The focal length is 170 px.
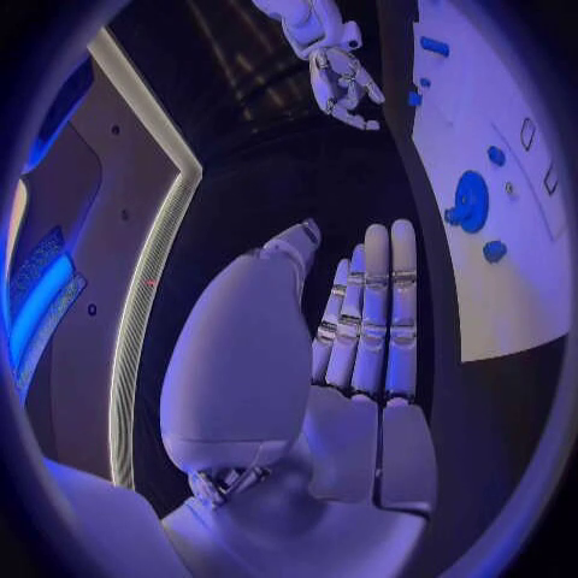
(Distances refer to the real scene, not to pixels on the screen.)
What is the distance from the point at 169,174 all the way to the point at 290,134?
103.7cm

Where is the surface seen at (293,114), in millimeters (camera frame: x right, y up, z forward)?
(13, 1089, 991)

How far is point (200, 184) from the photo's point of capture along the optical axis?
1.226 metres

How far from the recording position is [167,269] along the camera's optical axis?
3.176 feet

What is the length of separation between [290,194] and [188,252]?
2.344ft

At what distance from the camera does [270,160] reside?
968 mm

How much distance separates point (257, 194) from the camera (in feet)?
2.894

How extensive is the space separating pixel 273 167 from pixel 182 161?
89.7 cm

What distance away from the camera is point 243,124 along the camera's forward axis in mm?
1087

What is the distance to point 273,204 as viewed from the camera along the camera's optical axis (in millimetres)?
805

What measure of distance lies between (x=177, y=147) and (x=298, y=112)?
1.040 meters

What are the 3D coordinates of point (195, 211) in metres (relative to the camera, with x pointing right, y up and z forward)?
(-0.742, 0.486, 1.078)

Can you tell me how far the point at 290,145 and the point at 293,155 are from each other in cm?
13.9

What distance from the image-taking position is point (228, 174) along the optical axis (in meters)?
1.100

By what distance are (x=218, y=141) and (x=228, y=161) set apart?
244mm

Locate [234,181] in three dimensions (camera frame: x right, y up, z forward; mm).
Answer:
(-410, 622, 1026)

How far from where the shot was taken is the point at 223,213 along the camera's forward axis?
927 millimetres

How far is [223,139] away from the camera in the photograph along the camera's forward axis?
116.4 cm
